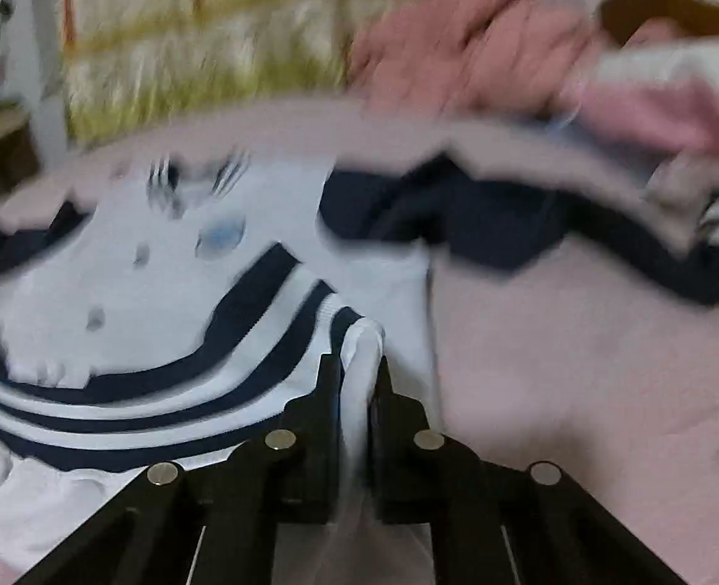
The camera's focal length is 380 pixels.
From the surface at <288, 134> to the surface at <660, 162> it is 0.680 metres.
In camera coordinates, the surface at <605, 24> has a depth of 0.783 metres.
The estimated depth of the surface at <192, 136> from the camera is 0.883 metres.
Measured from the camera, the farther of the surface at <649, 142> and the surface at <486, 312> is the surface at <649, 142>.
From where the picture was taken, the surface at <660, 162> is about 0.328 metres away.
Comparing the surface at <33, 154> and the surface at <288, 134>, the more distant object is the surface at <33, 154>.
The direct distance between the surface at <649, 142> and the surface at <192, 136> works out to 0.996 metres.
